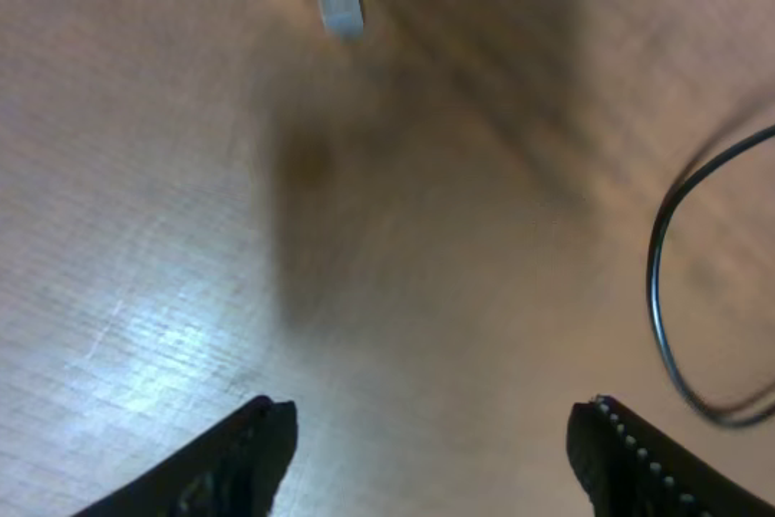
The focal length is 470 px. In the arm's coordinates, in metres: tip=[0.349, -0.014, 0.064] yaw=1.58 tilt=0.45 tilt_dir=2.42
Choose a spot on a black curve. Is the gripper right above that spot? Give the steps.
Black curve: pixel (653, 272)
Spot straight below the gripper: (368, 328)
Gap right in the image ≈ 0.121 m
Gap up in the image ≈ 0.016 m
Image right, in the arm's axes = (cos(yaw), sin(yaw)) = (cos(1.58), sin(1.58)) = (-0.009, 1.000)
Image up, in the arm's axes = (-sin(yaw), cos(yaw)) = (-1.000, -0.009)
Move = gap right × image right + gap up × image up = 0.121 × (-0.009, 1.000) + 0.016 × (-1.000, -0.009) = (-0.017, 0.121) m
Target = tip + move = (0.349, -0.014) + (-0.017, 0.121) = (0.332, 0.107) m
Length of the move = √((-0.017)² + 0.121²) = 0.122 m
Lined up (within 0.02 m)? 0.122 ≥ 0.02, so no
